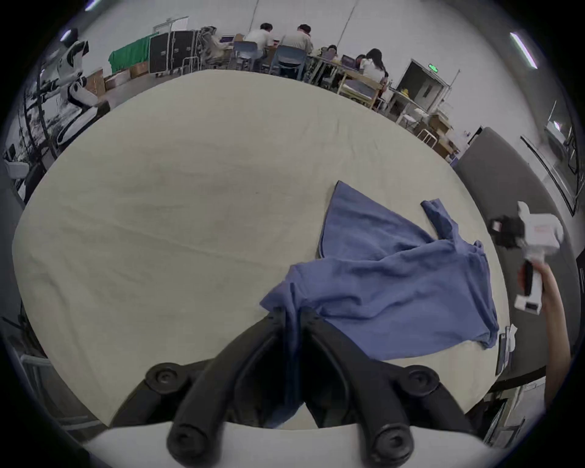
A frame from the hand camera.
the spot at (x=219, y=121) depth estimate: 32.3 centimeters
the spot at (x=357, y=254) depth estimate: 22.0 centimeters
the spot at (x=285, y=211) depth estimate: 23.1 centimeters
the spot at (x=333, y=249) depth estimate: 21.7 centimeters
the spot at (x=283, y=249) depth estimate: 20.2 centimeters
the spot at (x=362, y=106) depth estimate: 82.3 centimeters
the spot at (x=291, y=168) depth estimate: 28.1 centimeters
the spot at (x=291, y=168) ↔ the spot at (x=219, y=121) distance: 23.1 centimeters
